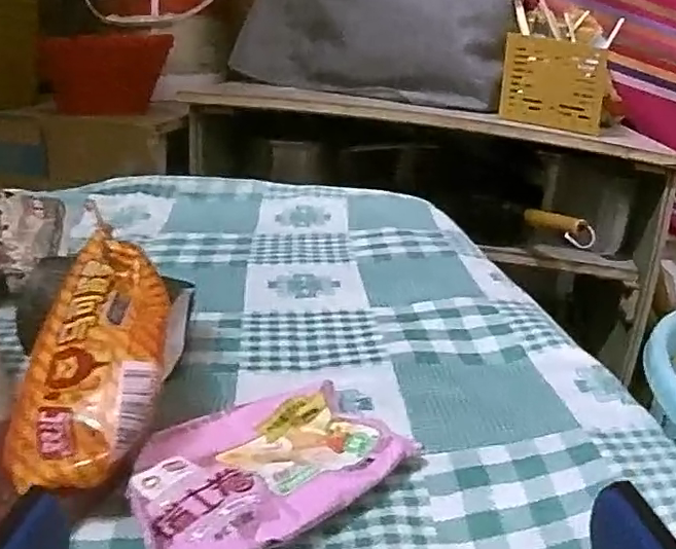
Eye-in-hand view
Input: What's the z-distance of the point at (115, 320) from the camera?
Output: 242 millimeters
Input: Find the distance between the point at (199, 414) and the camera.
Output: 278 millimeters
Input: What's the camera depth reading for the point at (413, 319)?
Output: 387 millimeters
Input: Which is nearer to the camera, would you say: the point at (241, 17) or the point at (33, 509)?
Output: the point at (33, 509)
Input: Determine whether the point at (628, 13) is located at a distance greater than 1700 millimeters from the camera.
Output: no
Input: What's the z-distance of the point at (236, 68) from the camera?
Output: 1129 millimeters
